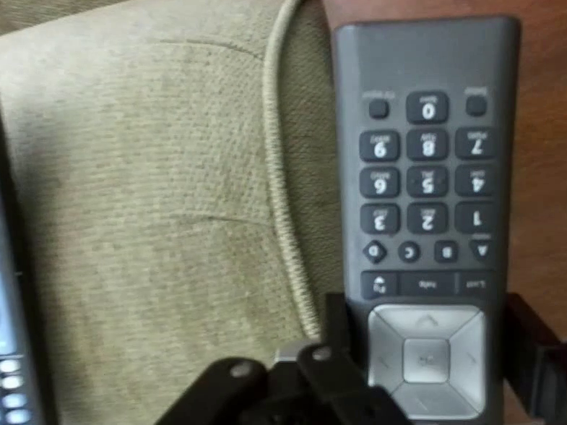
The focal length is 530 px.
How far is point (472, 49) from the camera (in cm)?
14.0
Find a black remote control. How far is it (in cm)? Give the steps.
Position in the image: (425, 70)
Edge pixels: (343, 228), (508, 228)
Apparent size = 508 - 343 = 165 px
True size ≈ 4.6 cm
Distance = focal length × true size / apparent size = 530 × 4.6 / 165 = 14.8 cm
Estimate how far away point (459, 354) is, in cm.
15.2
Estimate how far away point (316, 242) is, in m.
0.277
